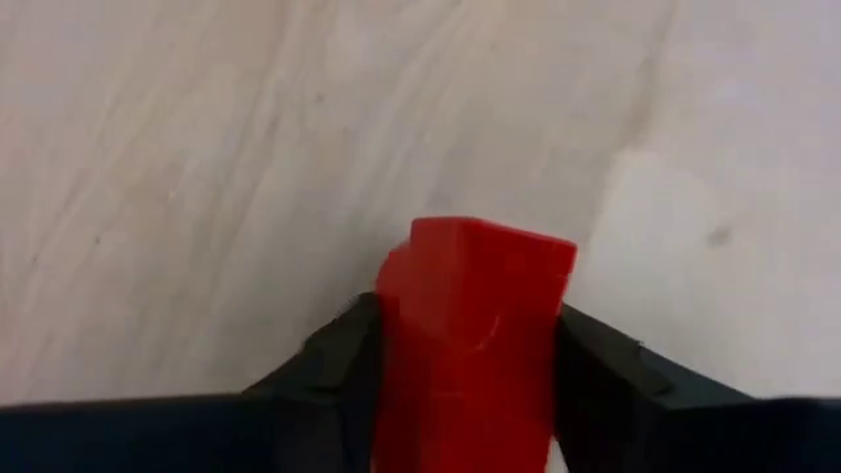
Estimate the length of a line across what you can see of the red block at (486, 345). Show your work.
Physical span ≈ 3.4 cm
Opposite edges: (387, 344), (552, 347)
Apparent span = √((552 - 387)² + (347 - 344)²) = 165 px
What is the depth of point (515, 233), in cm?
8.1
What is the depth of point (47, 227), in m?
0.11
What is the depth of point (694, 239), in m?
0.13
